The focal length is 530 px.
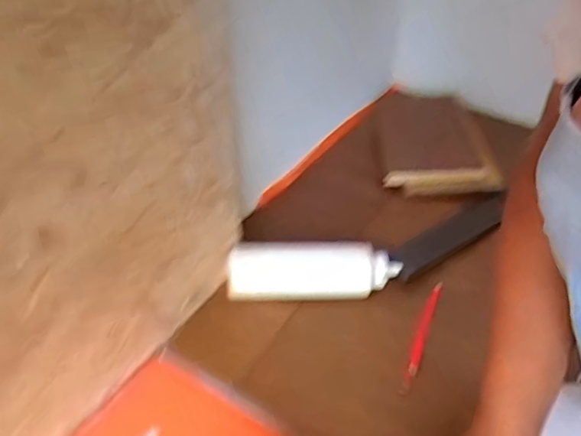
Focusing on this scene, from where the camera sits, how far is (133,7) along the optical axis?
414 millimetres

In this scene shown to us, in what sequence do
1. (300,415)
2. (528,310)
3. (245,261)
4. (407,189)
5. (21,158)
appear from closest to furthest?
1. (21,158)
2. (528,310)
3. (300,415)
4. (245,261)
5. (407,189)

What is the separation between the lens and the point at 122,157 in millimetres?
456

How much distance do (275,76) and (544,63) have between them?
1.958 ft

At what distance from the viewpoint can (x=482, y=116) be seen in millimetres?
1011

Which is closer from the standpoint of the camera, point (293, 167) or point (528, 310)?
point (528, 310)

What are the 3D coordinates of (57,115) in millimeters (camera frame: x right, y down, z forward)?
(-173, -77, 393)

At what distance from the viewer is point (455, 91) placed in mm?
1018

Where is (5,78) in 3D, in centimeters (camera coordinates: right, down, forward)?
(-18.6, -9.1, 34.6)

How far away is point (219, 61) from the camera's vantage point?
534mm

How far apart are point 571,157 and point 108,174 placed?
13.82 inches

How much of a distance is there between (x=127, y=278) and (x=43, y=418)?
14.5cm

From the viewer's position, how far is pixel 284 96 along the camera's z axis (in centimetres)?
77.1

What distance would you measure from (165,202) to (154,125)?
0.292ft

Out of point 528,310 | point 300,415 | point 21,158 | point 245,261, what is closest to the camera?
point 21,158

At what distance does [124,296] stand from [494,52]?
844mm

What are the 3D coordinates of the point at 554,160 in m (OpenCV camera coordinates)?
(0.129, -0.028, 0.259)

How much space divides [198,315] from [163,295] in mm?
102

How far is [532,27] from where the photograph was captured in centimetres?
101.5

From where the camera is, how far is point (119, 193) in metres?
0.471

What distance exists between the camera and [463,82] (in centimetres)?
101.3

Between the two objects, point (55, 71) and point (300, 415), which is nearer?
point (55, 71)

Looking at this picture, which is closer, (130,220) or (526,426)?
(526,426)
